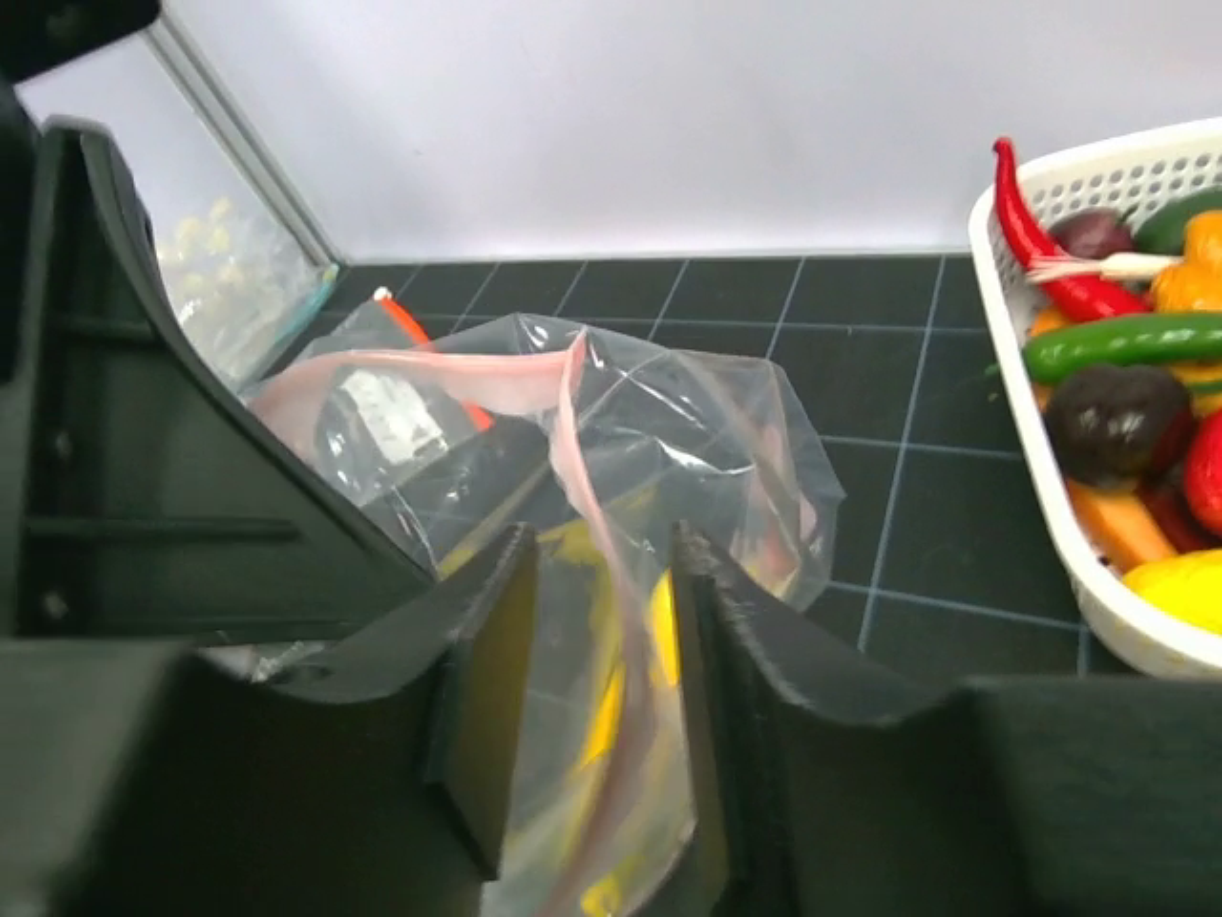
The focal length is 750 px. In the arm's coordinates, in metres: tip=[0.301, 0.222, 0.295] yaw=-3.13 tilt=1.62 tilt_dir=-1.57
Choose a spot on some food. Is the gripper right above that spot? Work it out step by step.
Food: pixel (1117, 421)
Going straight down, the gripper lands at: (799, 887)
Error right in the image ≈ 0.187 m
Error up in the image ≈ 0.162 m
Image right, in the arm's axes = (cos(yaw), sin(yaw)) = (cos(-3.13), sin(-3.13)) = (-1.000, -0.012)
Image up, in the arm's axes = (-sin(yaw), cos(yaw)) = (0.012, -1.000)
Move = error right × image right + error up × image up = 0.187 × (-1.000, -0.012) + 0.162 × (0.012, -1.000) = (-0.185, -0.164) m
Target = tip + move = (0.301, 0.222) + (-0.185, -0.164) = (0.116, 0.058) m
Distance to move = √((-0.185)² + (-0.164)²) = 0.247 m
Lined up (within 0.02 m)? 0.247 ≥ 0.02, so no
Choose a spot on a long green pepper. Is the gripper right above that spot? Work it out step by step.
Long green pepper: pixel (1159, 335)
Going straight down, the gripper lands at: (799, 887)
Error right in the image ≈ 0.226 m
Error up in the image ≈ 0.212 m
Image right, in the arm's axes = (cos(yaw), sin(yaw)) = (cos(-3.13), sin(-3.13)) = (-1.000, -0.012)
Image up, in the arm's axes = (-sin(yaw), cos(yaw)) = (0.012, -1.000)
Move = error right × image right + error up × image up = 0.226 × (-1.000, -0.012) + 0.212 × (0.012, -1.000) = (-0.223, -0.215) m
Target = tip + move = (0.301, 0.222) + (-0.223, -0.215) = (0.078, 0.007) m
Distance to move = √((-0.223)² + (-0.215)²) = 0.310 m
Lined up (within 0.02 m)? 0.310 ≥ 0.02, so no
